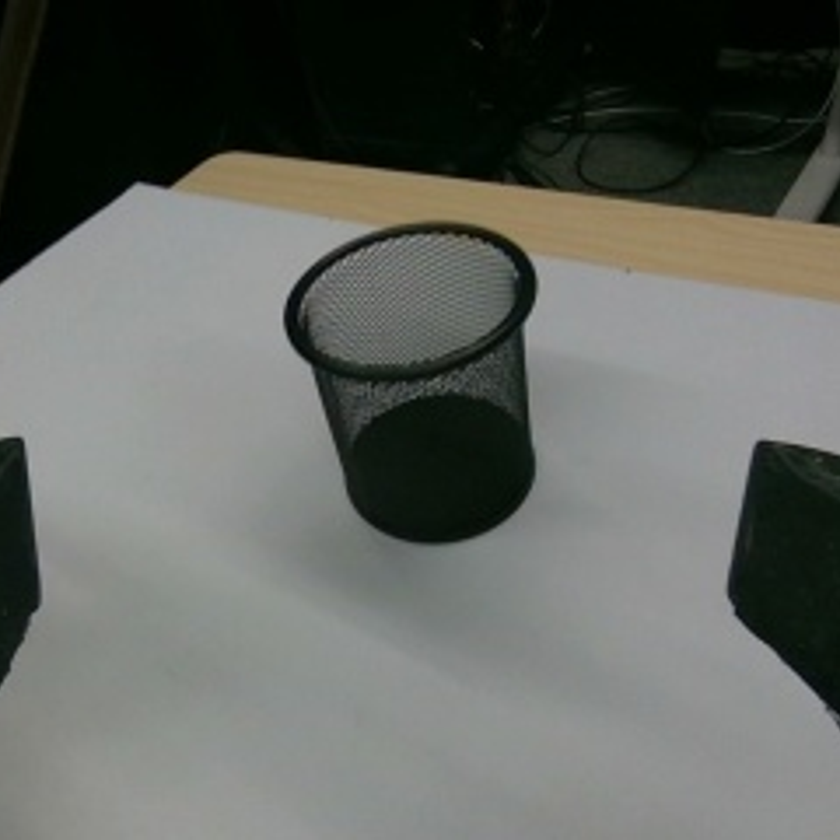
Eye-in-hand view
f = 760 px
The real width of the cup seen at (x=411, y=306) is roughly 7.4 centimeters.
